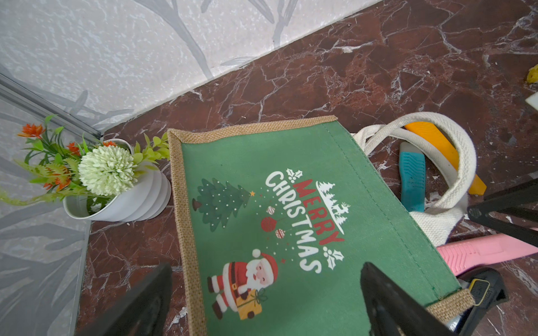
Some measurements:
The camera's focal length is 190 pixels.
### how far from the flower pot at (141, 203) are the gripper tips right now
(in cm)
My estimate: 30.8 centimetres.

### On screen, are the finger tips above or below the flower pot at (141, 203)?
In the 2D image, the finger tips are below the flower pot at (141, 203).

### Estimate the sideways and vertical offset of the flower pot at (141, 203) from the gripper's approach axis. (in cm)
It's 21.3 centimetres to the left and 10.7 centimetres down.

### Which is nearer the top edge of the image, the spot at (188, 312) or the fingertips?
The fingertips are closer to the top edge than the spot at (188, 312).

